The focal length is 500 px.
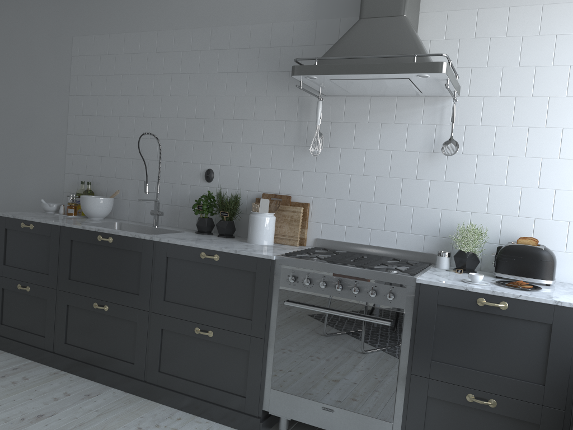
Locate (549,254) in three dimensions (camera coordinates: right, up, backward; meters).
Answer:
(1.34, -0.20, -2.53)

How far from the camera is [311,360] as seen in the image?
2.68 metres

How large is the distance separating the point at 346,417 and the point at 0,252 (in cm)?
284

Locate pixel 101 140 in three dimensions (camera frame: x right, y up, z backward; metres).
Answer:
(-1.54, 0.62, -4.12)

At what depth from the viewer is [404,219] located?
306 centimetres

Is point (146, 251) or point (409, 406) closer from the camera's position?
point (409, 406)

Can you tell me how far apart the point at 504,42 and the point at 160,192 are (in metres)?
2.58

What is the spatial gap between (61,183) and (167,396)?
2.24m

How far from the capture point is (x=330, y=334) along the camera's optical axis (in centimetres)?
263

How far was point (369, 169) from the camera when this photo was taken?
3148mm

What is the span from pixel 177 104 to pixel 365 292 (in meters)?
2.14

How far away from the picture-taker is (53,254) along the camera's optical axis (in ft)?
11.5

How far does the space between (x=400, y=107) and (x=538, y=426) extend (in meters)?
1.86

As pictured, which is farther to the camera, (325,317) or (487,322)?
(325,317)

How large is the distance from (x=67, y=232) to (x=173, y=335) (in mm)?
1096

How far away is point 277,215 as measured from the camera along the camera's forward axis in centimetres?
334

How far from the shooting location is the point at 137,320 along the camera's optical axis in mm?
3191

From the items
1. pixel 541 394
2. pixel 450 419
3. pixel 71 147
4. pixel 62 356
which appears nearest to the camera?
pixel 541 394

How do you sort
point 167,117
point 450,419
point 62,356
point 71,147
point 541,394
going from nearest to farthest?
point 541,394 < point 450,419 < point 62,356 < point 167,117 < point 71,147

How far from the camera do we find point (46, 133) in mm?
4401

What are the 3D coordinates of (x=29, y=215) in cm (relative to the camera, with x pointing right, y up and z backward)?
(-196, 0, -379)

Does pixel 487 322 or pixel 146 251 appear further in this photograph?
pixel 146 251

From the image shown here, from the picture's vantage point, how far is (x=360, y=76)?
2.64m
